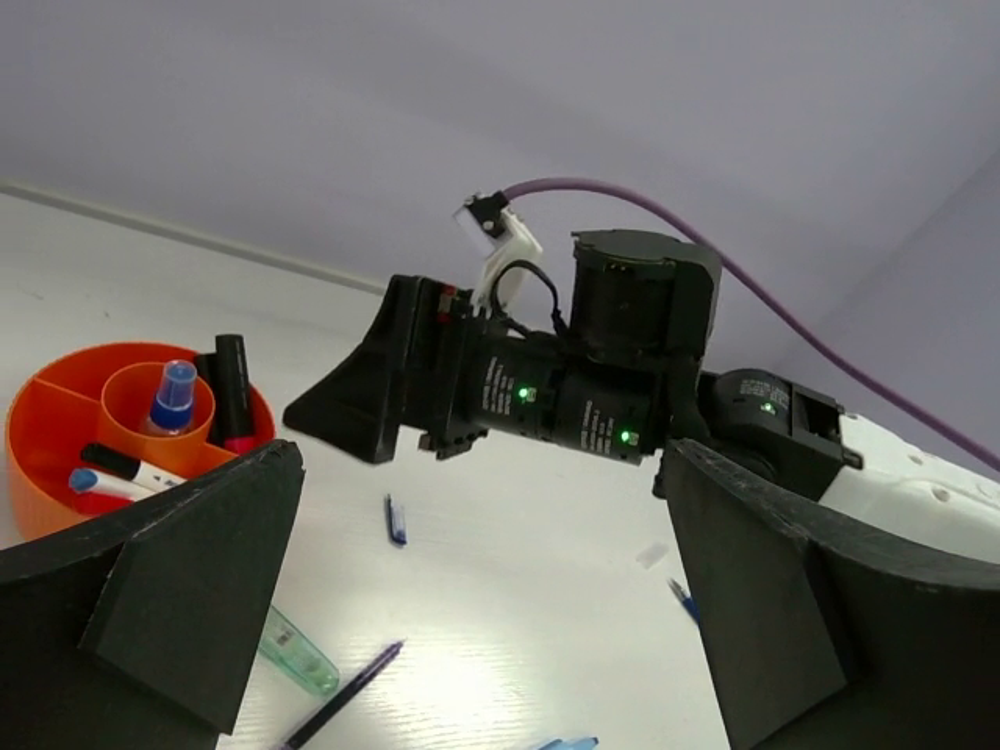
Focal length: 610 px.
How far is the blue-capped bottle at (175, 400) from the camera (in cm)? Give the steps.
Actual span: about 2.1 cm
Edges: (157, 394), (192, 407)
Apparent span = sqrt((192 - 157)^2 + (407 - 394)^2) = 37 px
Depth = focal length * actual span / apparent span = 610 * 2.1 / 37 = 34.6 cm
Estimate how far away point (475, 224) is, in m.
0.345
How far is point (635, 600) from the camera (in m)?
0.599
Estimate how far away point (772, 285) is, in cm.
93.4
